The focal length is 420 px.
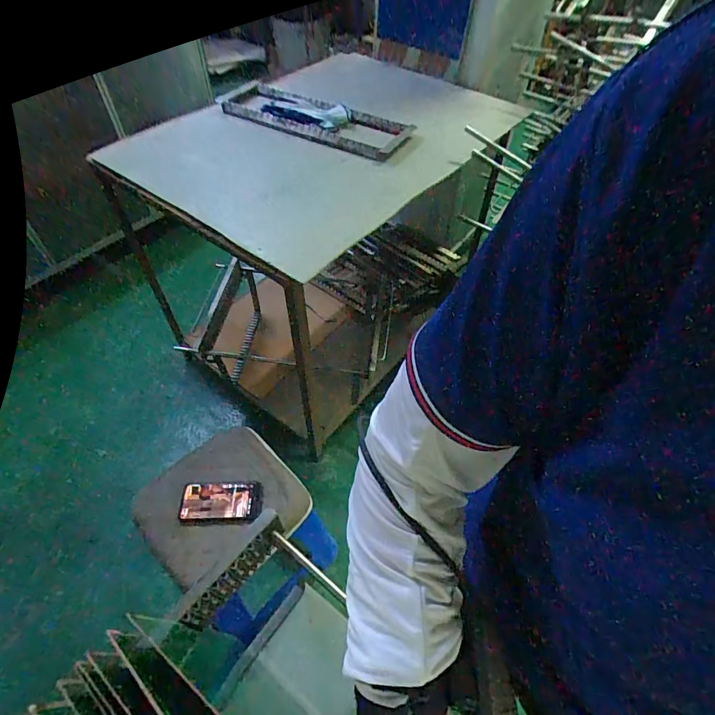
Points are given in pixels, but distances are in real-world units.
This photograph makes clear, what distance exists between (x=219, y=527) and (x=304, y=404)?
59.5cm

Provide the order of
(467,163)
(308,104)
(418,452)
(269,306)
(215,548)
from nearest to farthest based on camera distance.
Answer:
1. (418,452)
2. (215,548)
3. (467,163)
4. (308,104)
5. (269,306)

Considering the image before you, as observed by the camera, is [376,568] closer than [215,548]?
Yes

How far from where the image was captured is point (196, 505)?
2.907ft

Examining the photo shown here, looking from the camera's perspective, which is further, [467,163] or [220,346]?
[220,346]

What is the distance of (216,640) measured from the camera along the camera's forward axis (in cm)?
68.3

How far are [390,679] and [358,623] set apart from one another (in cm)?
4.2

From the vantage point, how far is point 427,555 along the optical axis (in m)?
0.293

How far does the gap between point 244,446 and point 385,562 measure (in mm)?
757

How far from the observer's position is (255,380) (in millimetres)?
1420

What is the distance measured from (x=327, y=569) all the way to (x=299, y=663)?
502 mm

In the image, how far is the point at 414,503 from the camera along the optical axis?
294mm

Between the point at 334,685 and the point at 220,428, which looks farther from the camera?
the point at 220,428

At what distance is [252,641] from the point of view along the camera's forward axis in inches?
26.97

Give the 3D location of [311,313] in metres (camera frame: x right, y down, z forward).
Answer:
(-0.190, -0.183, 1.742)

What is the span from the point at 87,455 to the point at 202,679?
41.46 inches

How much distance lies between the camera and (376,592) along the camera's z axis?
28.6 centimetres

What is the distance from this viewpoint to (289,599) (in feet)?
2.337

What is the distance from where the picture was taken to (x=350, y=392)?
146.1cm

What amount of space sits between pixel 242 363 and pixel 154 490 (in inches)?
21.17

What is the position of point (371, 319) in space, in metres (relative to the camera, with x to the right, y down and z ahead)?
(0.060, -0.162, 1.769)

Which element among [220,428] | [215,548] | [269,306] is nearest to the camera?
[215,548]

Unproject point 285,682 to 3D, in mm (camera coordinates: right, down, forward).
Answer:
(-111, 504, 649)
